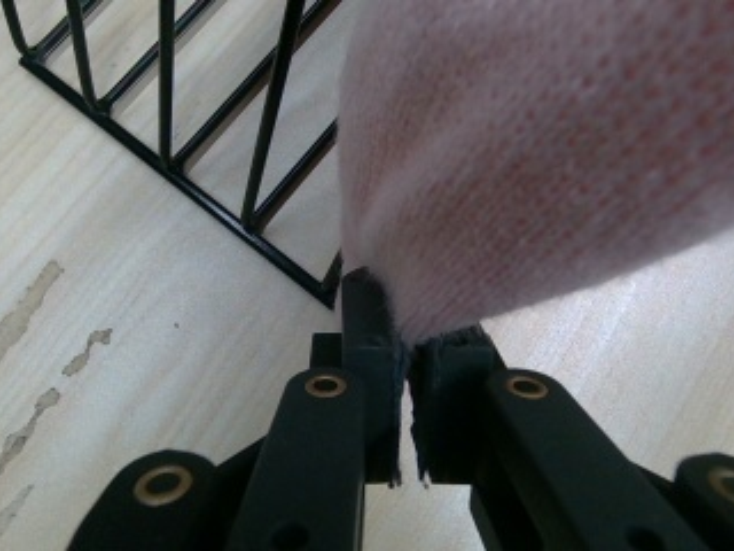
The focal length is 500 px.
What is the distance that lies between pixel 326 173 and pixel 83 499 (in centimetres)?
12.4

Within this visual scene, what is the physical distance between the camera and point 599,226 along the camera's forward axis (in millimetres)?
63

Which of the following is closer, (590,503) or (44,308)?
(590,503)

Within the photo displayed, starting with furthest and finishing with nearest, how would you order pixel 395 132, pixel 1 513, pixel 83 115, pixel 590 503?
pixel 83 115 > pixel 1 513 > pixel 395 132 > pixel 590 503

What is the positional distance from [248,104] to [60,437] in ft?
0.395

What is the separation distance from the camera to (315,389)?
7.4 centimetres

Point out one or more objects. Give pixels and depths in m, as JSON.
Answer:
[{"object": "pink knit", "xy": [574, 148], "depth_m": 0.061}]

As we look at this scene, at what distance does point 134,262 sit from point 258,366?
0.170 feet

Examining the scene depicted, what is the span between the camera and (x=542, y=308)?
0.526 feet

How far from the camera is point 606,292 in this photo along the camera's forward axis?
16.2 cm

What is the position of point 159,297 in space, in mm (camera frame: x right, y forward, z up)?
(-65, 154, -7)

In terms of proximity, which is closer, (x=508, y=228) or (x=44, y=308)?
(x=508, y=228)

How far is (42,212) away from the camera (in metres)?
0.157

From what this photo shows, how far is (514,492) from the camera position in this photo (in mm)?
68

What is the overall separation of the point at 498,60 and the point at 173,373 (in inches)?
5.03

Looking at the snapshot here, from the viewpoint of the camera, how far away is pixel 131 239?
0.157 metres

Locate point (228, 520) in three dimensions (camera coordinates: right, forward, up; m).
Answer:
(-0.017, 0.061, -0.030)

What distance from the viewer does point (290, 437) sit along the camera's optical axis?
2.46 inches
